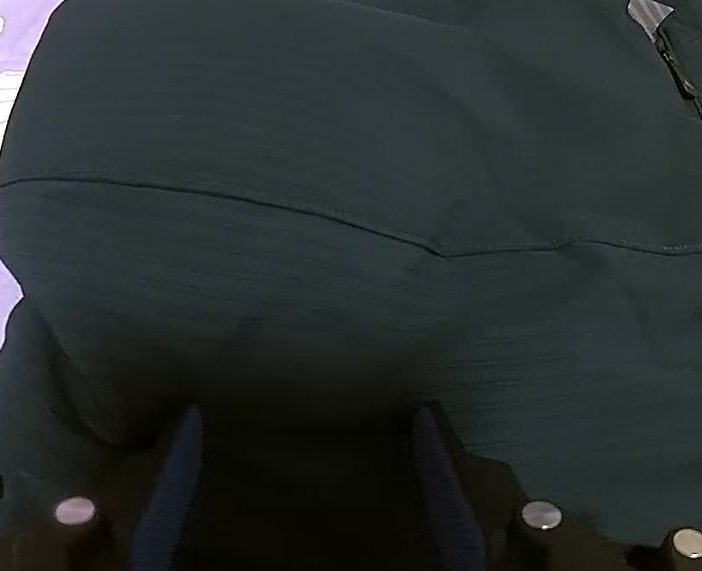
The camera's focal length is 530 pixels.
Estimate the distance that separates the surface at [646, 357] and the surface at [631, 508]. The Euclidean distance from the surface at [646, 357] to the surface at [631, 508] measures 0.043m.
In the actual world, the surface at [385, 338] is how far from the surface at [341, 95]? As the crow flies, the surface at [385, 338] to the surface at [341, 95] is 0.068m.
the depth at the surface at [303, 404]? The distance from the camera to the surface at [303, 404] is 0.118m.
Is the surface at [385, 338] more than 0.2m from where the picture was taken? True or false? false
what depth is the surface at [341, 95] at The distance from the camera to the surface at [341, 95] is 0.141m.
Compute the norm of the vector from the surface at [675, 64] to the surface at [303, 404]. A string stretched from the surface at [675, 64] to the surface at [303, 404] would measure 0.266m.
Give me the range from the camera to the surface at [631, 508]. The surface at [631, 508] has a depth from the camera of 0.117m.
